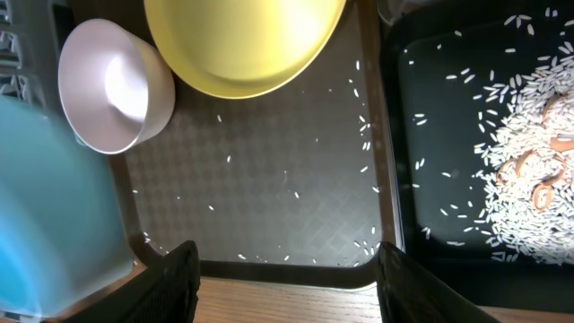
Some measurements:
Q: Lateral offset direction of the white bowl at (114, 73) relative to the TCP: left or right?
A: Left.
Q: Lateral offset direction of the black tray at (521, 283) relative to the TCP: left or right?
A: Right.
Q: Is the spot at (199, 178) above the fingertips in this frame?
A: Yes.
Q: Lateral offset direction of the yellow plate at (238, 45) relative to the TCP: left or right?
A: Left.
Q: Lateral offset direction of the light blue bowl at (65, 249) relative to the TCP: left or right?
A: Left.
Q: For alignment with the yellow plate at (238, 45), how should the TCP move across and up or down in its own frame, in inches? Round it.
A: 2 in left, then 2 in up.
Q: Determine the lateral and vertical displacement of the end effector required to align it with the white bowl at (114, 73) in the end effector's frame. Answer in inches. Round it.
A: 7 in left, then 1 in up.
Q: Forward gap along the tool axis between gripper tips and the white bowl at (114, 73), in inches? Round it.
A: 10 in.
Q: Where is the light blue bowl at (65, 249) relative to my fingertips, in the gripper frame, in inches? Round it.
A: 9 in left, then 5 in down, then 6 in forward.
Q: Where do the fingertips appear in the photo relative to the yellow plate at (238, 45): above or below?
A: Below.
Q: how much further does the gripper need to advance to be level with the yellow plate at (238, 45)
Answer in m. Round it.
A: 0.20 m.
